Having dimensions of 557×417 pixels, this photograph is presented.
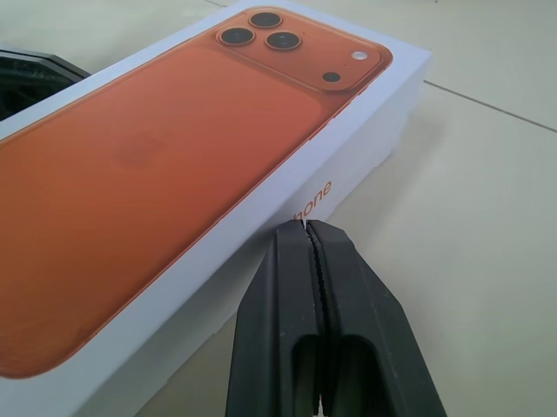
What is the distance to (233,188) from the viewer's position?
9.3 centimetres

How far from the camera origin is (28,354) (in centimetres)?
6.8

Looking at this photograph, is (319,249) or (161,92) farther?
(161,92)

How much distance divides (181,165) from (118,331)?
0.047 m

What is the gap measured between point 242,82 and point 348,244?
0.243 ft

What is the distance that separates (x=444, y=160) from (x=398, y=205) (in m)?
0.039

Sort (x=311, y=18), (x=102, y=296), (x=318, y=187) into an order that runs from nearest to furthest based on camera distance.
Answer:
(x=102, y=296) < (x=318, y=187) < (x=311, y=18)

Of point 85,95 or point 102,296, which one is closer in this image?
point 102,296

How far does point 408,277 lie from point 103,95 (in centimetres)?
12.8

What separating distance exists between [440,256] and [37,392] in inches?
5.12

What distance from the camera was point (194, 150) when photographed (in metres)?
0.102

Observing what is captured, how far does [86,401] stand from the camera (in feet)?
0.216

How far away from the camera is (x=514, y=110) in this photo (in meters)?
0.186

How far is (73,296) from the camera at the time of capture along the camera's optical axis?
0.076 metres

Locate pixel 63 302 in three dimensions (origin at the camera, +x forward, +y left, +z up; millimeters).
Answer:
(75, 47, -21)

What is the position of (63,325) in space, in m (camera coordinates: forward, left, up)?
(0.072, 0.045, -0.025)

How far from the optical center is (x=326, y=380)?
0.207 feet

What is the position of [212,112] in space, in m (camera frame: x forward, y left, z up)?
(0.113, 0.020, 0.032)

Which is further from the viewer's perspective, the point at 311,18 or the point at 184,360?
the point at 311,18

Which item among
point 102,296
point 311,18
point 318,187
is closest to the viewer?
point 102,296

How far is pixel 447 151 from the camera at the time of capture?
0.167m

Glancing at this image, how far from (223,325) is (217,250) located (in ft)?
0.121

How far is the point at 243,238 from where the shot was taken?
0.084 meters
